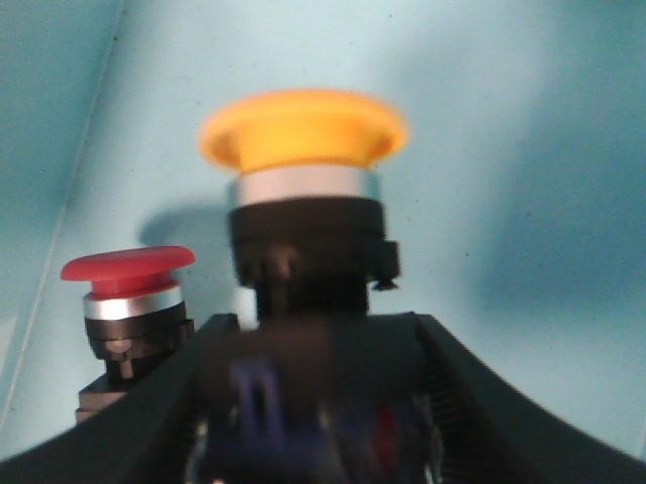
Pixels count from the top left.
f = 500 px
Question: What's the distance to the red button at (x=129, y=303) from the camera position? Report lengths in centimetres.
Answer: 15.2 centimetres.

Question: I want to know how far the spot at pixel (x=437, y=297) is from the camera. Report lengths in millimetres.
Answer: 193 millimetres.

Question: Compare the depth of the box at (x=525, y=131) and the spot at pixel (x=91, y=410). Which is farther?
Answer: The box at (x=525, y=131).

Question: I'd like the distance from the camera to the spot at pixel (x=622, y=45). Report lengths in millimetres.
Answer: 187 millimetres.

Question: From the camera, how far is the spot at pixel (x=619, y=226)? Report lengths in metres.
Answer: 0.187 metres.

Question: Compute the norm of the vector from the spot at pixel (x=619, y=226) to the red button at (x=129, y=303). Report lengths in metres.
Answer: 0.175 metres.

